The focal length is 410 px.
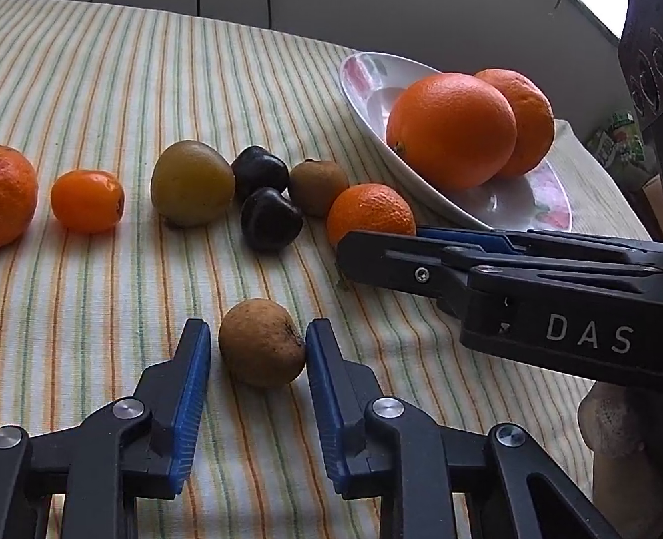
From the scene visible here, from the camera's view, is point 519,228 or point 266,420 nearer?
point 266,420

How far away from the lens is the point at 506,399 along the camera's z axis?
0.550ft

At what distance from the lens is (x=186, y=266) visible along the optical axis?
0.466ft

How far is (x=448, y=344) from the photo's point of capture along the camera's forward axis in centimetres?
17.0

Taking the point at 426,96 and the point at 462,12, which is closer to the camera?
the point at 426,96

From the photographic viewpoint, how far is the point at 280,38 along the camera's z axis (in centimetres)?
29.6

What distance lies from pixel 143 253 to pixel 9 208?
0.05 metres

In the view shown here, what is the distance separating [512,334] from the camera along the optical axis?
0.289 feet

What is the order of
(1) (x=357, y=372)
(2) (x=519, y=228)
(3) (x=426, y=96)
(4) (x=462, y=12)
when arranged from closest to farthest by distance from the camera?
1. (1) (x=357, y=372)
2. (3) (x=426, y=96)
3. (2) (x=519, y=228)
4. (4) (x=462, y=12)

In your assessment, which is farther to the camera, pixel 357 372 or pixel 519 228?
pixel 519 228

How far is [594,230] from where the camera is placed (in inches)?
13.15

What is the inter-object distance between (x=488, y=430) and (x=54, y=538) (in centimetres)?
15.8

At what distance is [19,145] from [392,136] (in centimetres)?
18.5

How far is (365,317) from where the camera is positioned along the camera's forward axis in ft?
0.53

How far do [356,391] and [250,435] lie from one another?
43 mm

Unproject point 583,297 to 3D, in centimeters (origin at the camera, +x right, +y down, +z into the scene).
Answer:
(5.4, 0.7, 7.5)

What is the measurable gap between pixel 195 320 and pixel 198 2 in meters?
0.43

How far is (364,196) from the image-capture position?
160 millimetres

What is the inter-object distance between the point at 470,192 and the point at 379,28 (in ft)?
1.22

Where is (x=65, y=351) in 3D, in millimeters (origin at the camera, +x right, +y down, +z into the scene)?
(-79, 27, 104)

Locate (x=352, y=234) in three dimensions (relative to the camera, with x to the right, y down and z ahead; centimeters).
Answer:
(0.7, -1.3, 14.7)

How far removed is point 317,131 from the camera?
0.23 meters

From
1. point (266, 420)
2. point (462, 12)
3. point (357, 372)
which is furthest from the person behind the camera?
point (462, 12)
